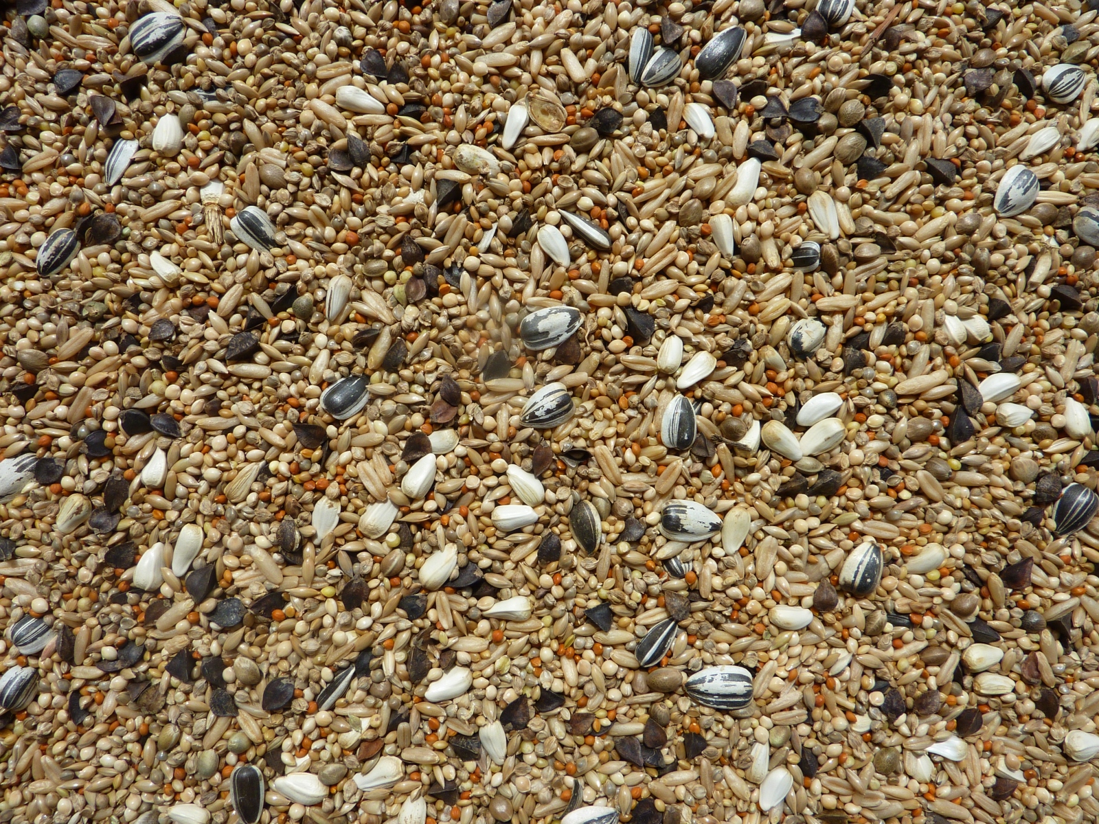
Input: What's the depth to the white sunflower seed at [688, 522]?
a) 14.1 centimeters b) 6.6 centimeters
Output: a
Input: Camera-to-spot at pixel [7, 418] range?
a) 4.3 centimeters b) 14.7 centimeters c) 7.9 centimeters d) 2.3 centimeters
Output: b
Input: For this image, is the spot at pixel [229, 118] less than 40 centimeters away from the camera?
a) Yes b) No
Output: a
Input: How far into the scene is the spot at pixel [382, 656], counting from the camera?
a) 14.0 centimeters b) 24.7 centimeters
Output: a
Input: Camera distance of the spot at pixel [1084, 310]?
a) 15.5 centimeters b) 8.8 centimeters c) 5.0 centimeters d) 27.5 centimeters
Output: a
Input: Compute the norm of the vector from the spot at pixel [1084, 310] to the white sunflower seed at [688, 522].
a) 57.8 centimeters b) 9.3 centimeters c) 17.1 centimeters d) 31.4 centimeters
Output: b
